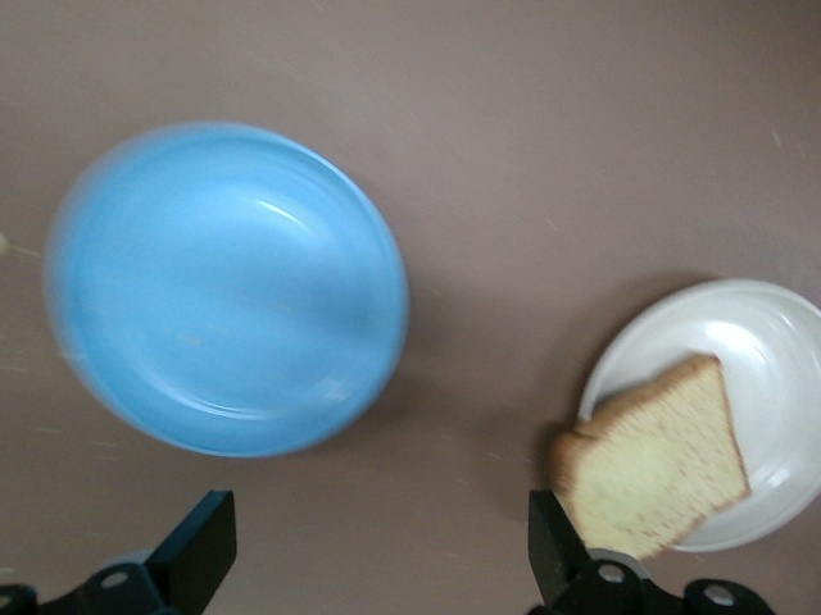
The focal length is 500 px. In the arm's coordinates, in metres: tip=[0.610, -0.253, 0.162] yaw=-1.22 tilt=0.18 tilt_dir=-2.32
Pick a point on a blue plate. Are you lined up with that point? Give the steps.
Blue plate: at (226, 288)
Where the gripper would land: (377, 350)
Gap right in the picture: about -0.092 m
Gap up in the picture: about 0.041 m
Picture right, in the arm's axes = (cos(yaw), sin(yaw)) = (cos(-1.22), sin(-1.22)) = (0.344, -0.939)
Picture up, in the arm's axes = (-sin(yaw), cos(yaw)) = (0.939, 0.344)
Move = gap right * picture right + gap up * picture up = -0.092 * (0.344, -0.939) + 0.041 * (0.939, 0.344) = (0.007, 0.100) m
Target = tip + move = (0.610, -0.253) + (0.007, 0.100) = (0.617, -0.153) m
Length of the move = sqrt(0.007^2 + 0.100^2) = 0.100 m
Lined up (within 0.02 m)? 0.100 >= 0.02, so no
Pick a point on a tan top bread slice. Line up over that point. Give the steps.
Tan top bread slice: at (639, 473)
Where the gripper would land: (377, 350)
Gap right in the picture: about 0.173 m
Gap up in the picture: about -0.092 m
Picture right, in the arm's axes = (cos(yaw), sin(yaw)) = (cos(-1.22), sin(-1.22)) = (0.344, -0.939)
Picture up, in the arm's axes = (-sin(yaw), cos(yaw)) = (0.939, 0.344)
Move = gap right * picture right + gap up * picture up = 0.173 * (0.344, -0.939) + (-0.092) * (0.939, 0.344) = (-0.027, -0.194) m
Target = tip + move = (0.610, -0.253) + (-0.027, -0.194) = (0.583, -0.447) m
Length of the move = sqrt((-0.027)^2 + (-0.194)^2) = 0.196 m
Lined up before moving (within 0.02 m)? 0.196 >= 0.02, so no
